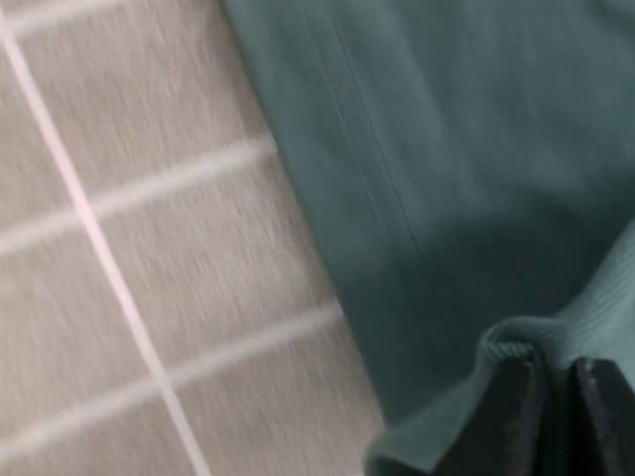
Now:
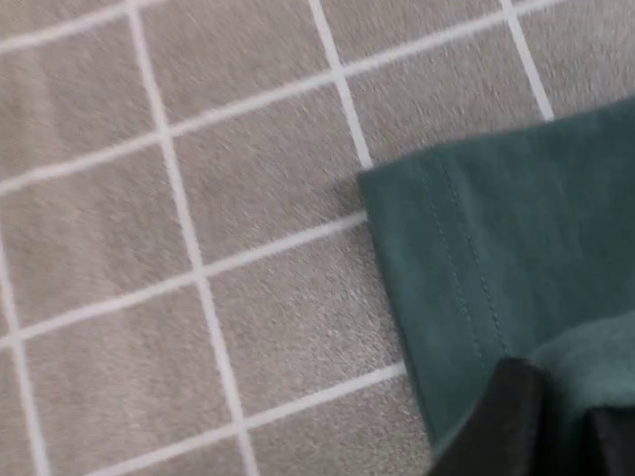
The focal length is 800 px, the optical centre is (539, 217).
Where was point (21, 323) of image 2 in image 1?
out of view
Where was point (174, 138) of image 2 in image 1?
out of view
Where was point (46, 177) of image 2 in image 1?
out of view
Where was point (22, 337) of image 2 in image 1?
out of view
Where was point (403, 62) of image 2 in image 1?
out of view
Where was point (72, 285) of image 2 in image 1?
out of view
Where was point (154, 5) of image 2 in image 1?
out of view
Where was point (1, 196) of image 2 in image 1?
out of view
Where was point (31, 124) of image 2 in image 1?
out of view
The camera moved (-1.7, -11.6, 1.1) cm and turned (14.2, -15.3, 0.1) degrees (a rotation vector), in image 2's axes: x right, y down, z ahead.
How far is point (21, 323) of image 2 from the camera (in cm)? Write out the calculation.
Match in image 1: out of view, so can't triangulate
Depth by eye ≈ 20.5 cm
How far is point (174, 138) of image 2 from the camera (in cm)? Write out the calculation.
Match in image 1: out of view, so can't triangulate
Depth by eye ≈ 21.3 cm
